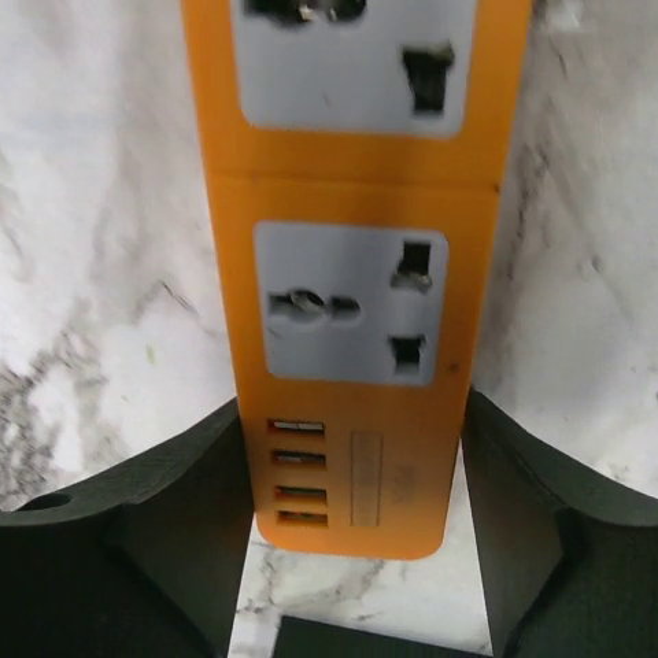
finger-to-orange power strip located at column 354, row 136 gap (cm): 8.4
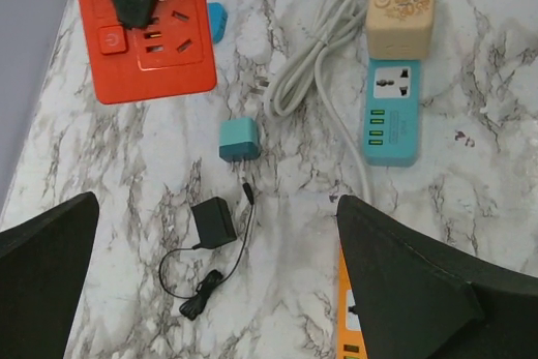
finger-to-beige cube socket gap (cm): 29.9
